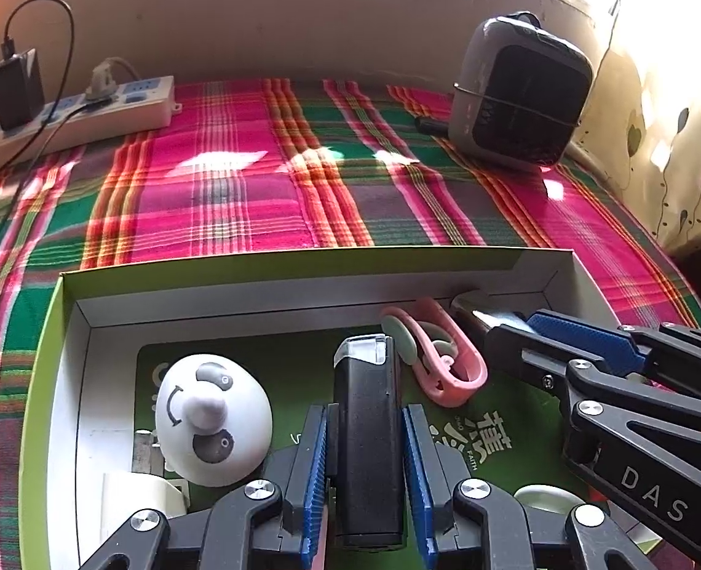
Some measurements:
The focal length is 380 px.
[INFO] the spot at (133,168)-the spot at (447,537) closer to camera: the spot at (447,537)
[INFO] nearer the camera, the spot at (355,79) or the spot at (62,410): the spot at (62,410)
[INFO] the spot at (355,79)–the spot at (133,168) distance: 11.6 in
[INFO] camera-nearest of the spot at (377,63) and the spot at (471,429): the spot at (471,429)
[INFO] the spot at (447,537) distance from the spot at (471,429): 3.2 in
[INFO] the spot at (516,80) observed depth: 9.9 in
